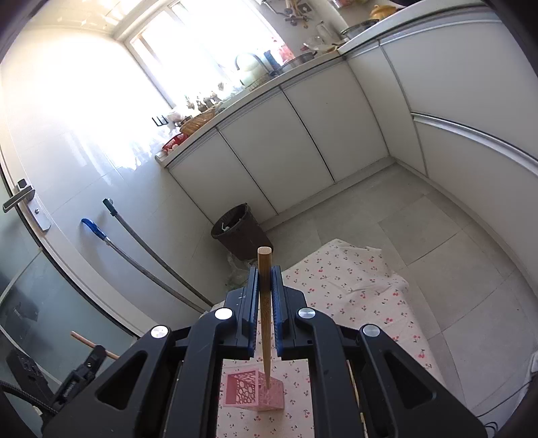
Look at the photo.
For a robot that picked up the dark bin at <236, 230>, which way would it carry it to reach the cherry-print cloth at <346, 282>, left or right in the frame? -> Right.
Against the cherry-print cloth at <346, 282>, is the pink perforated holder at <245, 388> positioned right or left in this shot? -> Left.
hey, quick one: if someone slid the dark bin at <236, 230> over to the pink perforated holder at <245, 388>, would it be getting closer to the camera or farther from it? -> Closer.
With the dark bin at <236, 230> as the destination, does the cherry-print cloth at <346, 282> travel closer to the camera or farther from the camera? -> Farther.
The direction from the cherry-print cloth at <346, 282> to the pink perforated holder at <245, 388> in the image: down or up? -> Down.
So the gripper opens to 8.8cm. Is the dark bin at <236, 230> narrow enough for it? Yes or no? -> No.
